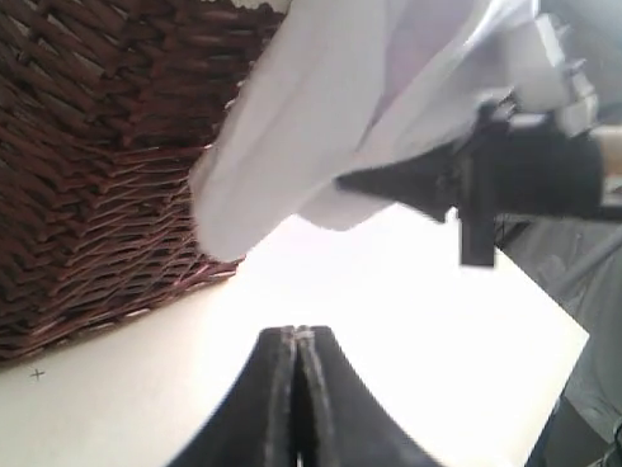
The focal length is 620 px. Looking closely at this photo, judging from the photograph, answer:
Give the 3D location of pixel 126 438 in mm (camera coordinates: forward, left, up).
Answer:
(436, 127, -141)

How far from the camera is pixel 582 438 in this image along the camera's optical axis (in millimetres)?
2322

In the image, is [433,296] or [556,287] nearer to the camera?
[433,296]

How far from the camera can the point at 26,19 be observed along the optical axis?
299mm

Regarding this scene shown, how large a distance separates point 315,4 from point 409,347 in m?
0.482

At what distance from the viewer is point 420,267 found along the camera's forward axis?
2.675 feet

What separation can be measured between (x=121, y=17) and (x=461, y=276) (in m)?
0.674

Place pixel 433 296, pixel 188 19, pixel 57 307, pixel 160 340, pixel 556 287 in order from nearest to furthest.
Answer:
pixel 188 19
pixel 57 307
pixel 160 340
pixel 433 296
pixel 556 287

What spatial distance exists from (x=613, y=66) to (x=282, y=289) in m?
2.233

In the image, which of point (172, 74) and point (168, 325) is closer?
point (172, 74)

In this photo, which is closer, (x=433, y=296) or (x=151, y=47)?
(x=151, y=47)

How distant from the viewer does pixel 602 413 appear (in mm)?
2303

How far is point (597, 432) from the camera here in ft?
7.833

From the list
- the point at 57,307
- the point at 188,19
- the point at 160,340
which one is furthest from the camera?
the point at 160,340

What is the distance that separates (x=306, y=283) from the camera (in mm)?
664

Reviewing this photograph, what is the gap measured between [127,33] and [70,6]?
0.113 feet

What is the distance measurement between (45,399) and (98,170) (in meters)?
0.191

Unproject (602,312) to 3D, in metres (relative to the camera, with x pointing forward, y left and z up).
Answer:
(2.235, -1.007, -0.272)

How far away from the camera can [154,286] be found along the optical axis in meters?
0.494

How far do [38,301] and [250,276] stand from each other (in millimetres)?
261

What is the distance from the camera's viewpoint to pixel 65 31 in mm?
284

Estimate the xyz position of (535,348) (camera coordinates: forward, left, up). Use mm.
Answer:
(828, -287, -147)

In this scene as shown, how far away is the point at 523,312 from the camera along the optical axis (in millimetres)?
878
